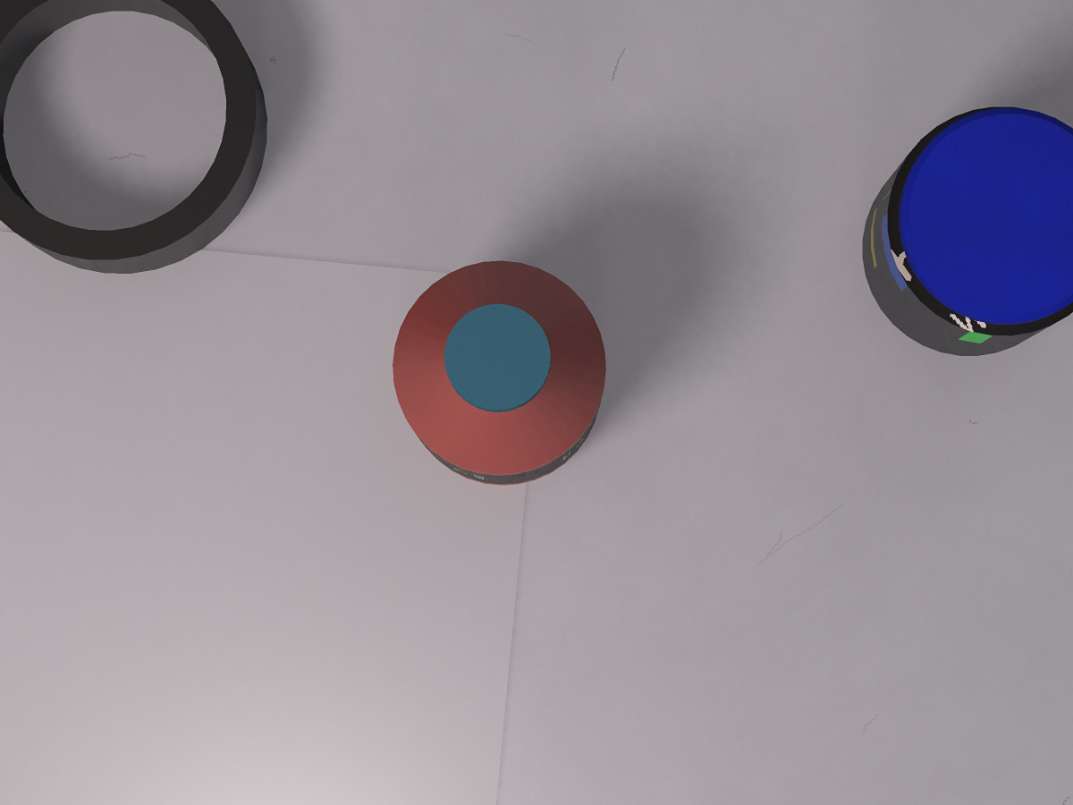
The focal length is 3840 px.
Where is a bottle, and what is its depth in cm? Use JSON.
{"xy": [500, 371], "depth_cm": 108.4}
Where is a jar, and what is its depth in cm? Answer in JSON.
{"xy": [976, 233], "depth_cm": 111.9}
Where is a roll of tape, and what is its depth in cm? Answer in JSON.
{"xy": [207, 197], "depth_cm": 118.8}
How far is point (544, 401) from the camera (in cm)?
110.7
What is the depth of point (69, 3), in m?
1.209
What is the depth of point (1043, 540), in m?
1.231
